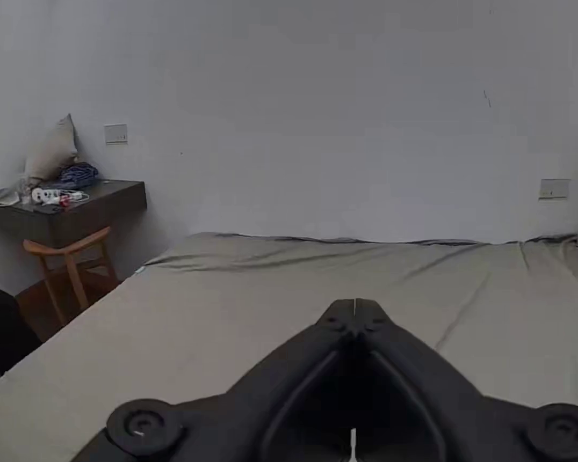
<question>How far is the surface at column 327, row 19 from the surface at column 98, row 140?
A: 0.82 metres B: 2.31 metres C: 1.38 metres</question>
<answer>C</answer>
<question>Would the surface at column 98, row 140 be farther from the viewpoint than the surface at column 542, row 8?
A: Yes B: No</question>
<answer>A</answer>
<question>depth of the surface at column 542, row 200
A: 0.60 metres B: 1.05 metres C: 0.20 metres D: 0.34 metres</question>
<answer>B</answer>
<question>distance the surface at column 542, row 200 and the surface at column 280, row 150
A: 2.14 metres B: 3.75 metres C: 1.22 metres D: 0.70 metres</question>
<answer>C</answer>
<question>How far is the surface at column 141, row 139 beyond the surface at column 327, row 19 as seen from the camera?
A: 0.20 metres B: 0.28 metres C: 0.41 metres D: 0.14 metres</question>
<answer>C</answer>
